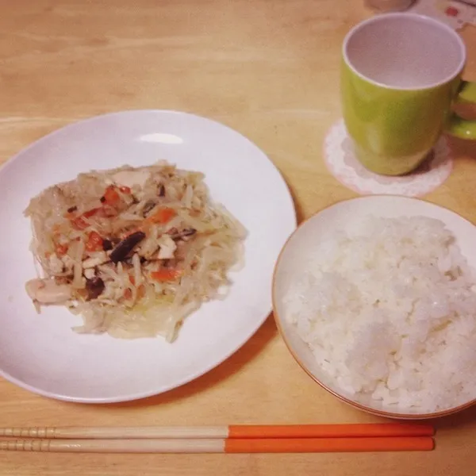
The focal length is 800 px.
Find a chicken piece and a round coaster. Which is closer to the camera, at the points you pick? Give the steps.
Chicken piece: pixel (48, 291), depth: about 50.2 cm
Round coaster: pixel (384, 182), depth: about 55.2 cm
Depths: 50.2 < 55.2
Answer: chicken piece
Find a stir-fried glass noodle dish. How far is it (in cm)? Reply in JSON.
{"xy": [132, 249], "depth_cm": 52.2}
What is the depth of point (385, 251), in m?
0.476
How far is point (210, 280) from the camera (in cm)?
50.5
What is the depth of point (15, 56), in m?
0.683
